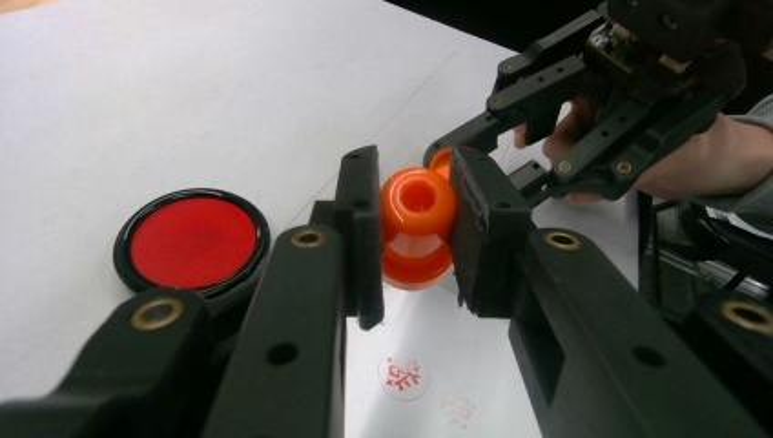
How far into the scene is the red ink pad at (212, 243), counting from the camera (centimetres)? 18.9
